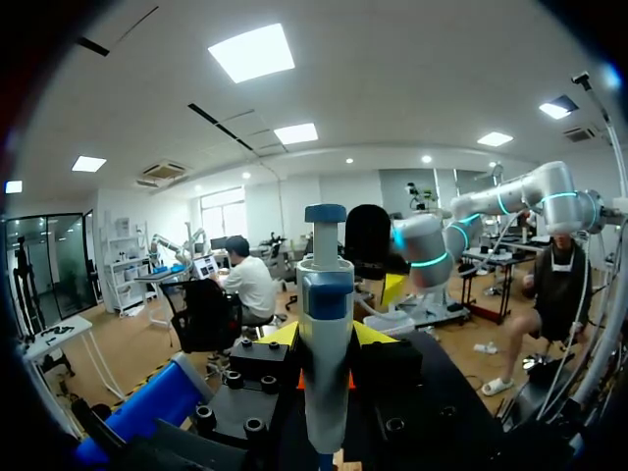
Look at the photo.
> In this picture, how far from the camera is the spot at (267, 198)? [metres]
5.27m
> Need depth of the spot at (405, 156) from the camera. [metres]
4.01m
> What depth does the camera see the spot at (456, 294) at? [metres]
2.65m
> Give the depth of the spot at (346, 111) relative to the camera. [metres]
2.31m
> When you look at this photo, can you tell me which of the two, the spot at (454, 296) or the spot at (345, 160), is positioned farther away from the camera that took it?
the spot at (345, 160)
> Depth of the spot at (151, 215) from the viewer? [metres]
3.76m
